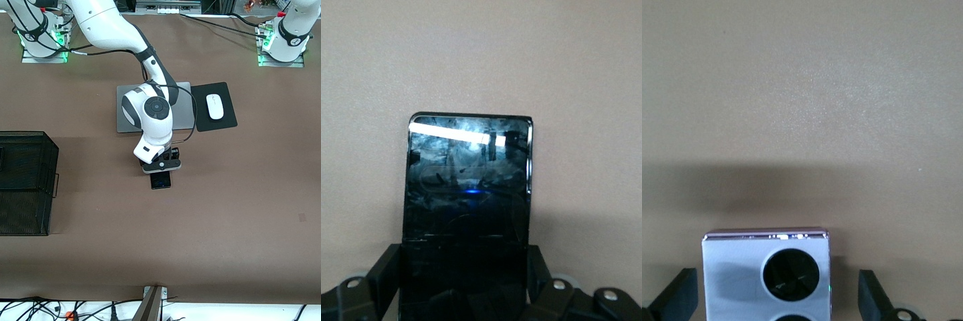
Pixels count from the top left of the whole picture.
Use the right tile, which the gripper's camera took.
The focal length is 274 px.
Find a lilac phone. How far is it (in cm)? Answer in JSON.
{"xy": [767, 282], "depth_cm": 15.5}
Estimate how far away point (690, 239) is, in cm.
17.0
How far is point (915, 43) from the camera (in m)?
0.16
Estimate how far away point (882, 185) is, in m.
0.17
